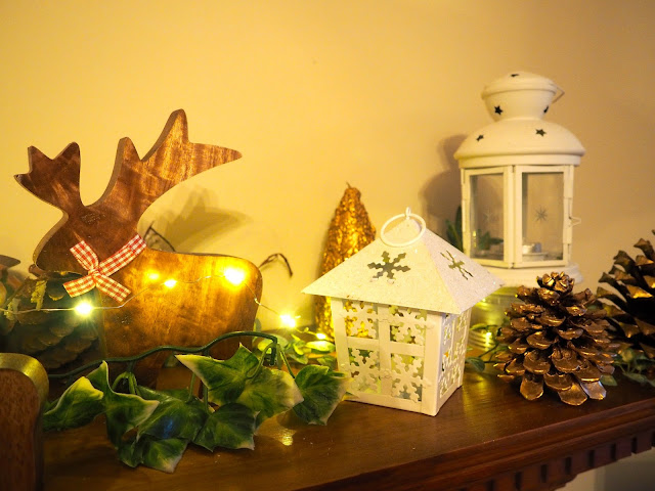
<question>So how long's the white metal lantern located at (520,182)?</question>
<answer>around 199 millimeters</answer>
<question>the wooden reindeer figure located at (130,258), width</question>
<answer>around 198 millimeters</answer>
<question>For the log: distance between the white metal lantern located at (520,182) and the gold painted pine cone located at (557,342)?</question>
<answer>around 177 millimeters</answer>
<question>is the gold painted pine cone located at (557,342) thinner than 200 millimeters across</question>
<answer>yes</answer>
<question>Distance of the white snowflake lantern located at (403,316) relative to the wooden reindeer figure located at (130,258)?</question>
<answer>around 210 millimeters</answer>
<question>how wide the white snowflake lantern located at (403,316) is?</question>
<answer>around 122 millimeters</answer>
